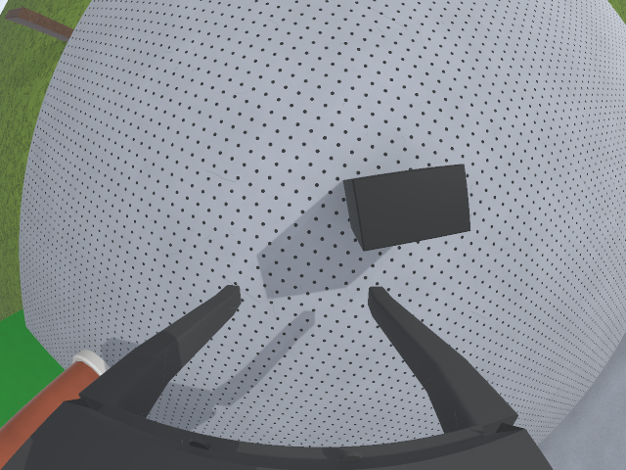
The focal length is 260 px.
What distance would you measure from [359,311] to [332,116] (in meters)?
0.158

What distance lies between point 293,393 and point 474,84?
335mm

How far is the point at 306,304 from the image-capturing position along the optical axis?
0.700 feet

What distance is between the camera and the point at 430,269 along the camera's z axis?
0.203 metres

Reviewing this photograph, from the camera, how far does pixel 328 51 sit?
6.76 inches

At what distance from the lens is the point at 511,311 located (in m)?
0.207

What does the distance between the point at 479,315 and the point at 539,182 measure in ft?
0.461

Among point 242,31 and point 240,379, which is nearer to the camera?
point 242,31

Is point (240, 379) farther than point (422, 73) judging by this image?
Yes

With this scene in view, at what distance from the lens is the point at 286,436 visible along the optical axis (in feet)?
0.828

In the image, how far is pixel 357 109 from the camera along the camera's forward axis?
18.1 centimetres

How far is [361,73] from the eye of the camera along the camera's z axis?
175 millimetres

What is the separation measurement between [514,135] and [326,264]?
0.204m

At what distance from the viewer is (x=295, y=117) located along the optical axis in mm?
184

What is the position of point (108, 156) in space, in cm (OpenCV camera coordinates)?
(-20.1, -7.7, 19.6)

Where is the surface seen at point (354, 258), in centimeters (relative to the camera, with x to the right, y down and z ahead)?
(3.2, 1.8, 20.4)

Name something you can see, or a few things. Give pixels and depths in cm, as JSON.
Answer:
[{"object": "box", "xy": [408, 206], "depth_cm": 12.5}]
